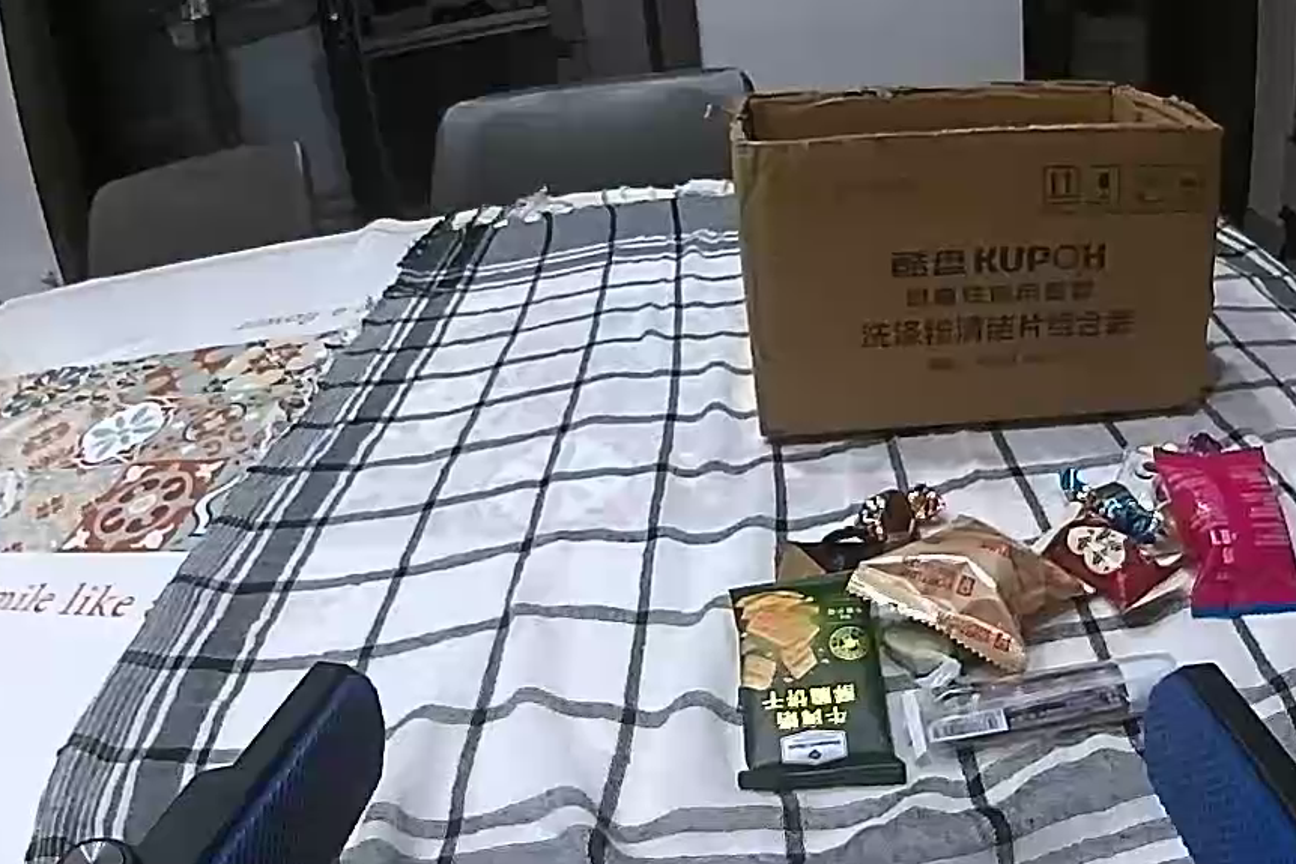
The estimated width of the dark green packet at (812, 658) is 1.9 inches.
Out of the dark green packet at (812, 658) and the cardboard box at (979, 251), the one further from the camera is the cardboard box.
The depth of the pink packet at (1221, 496) is 13.2 inches.
The pink packet at (1221, 496) lies at a distance from the dark green packet at (812, 658) of about 6.9 inches.
